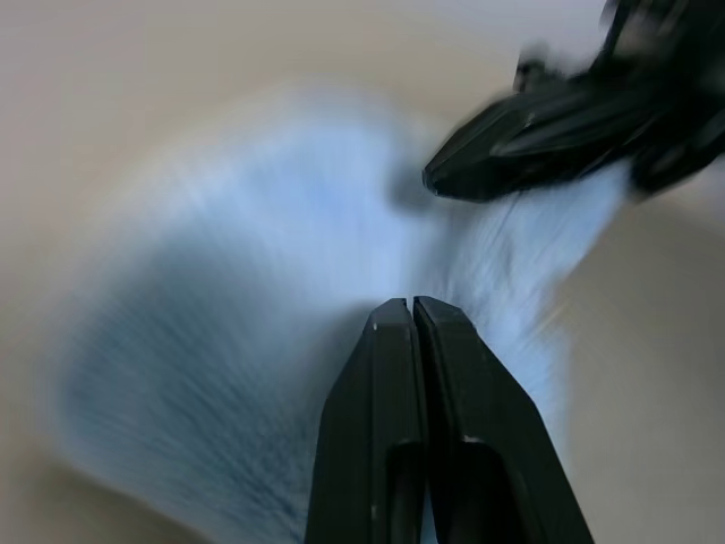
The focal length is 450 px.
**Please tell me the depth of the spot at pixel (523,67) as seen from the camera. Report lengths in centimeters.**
about 15 centimetres

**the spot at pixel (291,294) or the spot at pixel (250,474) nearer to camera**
the spot at pixel (250,474)

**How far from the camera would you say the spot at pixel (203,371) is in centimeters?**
about 9 centimetres

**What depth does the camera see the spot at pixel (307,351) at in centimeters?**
about 9 centimetres

